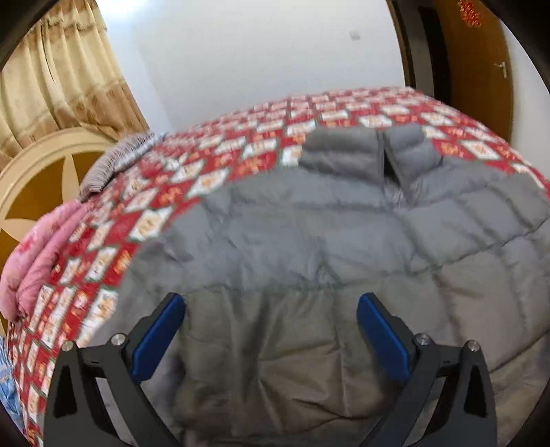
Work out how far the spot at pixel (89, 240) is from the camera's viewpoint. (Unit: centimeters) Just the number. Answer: 41.7
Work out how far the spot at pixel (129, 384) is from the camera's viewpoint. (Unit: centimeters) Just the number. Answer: 4.1
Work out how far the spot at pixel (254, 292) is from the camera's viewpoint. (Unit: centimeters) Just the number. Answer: 14.5
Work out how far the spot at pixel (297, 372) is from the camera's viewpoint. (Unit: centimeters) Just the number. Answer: 10.0
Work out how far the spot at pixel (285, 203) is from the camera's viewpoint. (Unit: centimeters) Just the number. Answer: 21.5
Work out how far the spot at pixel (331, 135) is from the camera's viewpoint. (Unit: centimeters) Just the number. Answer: 23.8
